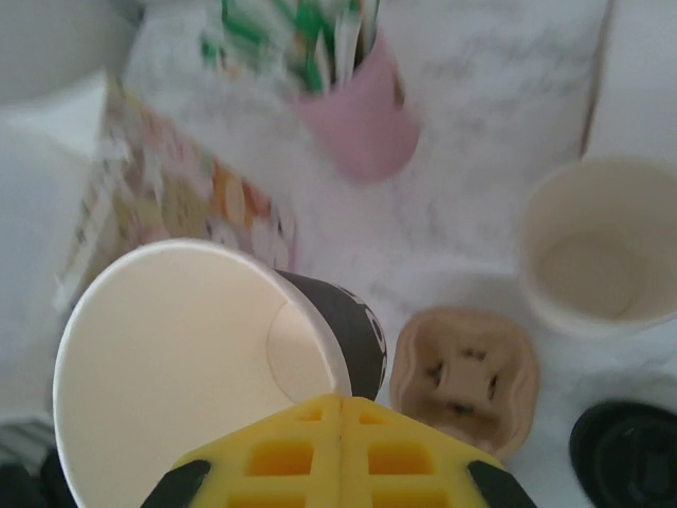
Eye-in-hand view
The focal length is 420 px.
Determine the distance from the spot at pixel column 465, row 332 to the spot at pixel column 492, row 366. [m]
0.043m
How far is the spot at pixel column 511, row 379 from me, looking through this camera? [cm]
30.9cm
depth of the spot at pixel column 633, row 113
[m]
0.347m
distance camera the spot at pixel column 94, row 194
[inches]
9.8in
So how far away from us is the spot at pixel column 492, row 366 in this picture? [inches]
13.5in
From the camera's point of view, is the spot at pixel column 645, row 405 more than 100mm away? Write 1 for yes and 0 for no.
1
